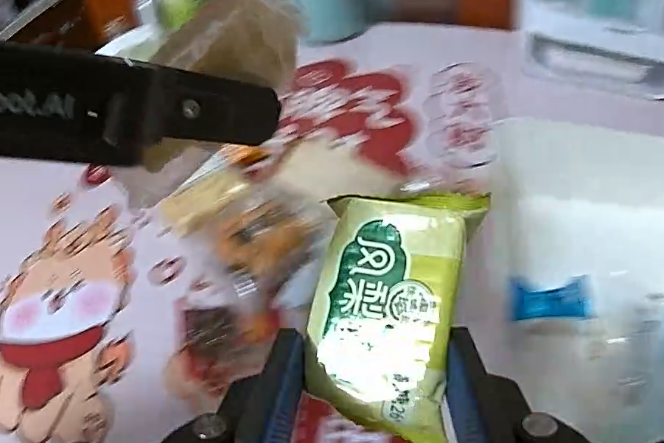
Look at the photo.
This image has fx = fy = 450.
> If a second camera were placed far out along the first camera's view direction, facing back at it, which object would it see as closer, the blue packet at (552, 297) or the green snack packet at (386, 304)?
The blue packet.
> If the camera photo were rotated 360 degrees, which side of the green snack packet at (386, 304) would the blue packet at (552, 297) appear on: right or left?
Right.
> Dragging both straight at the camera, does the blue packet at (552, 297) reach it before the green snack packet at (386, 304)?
No.
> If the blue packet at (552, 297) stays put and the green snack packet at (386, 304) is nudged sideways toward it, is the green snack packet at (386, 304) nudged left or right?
Right.
